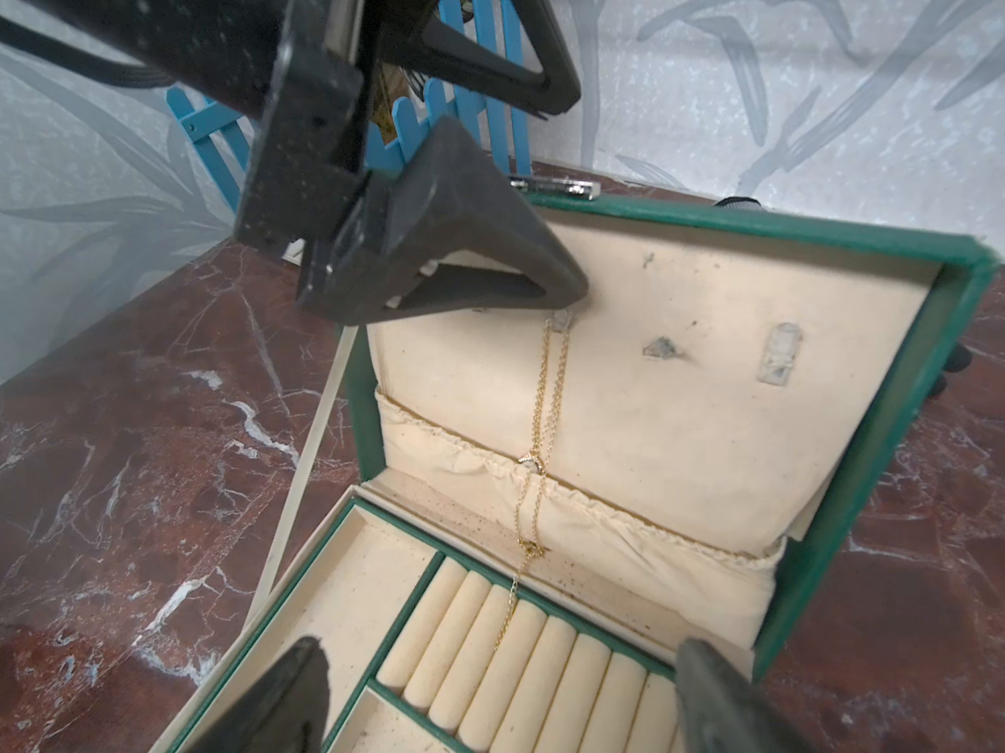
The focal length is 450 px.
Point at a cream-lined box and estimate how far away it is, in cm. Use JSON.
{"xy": [760, 336], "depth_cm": 14.4}
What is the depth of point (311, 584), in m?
0.25
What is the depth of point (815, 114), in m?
0.43
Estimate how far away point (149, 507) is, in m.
0.36
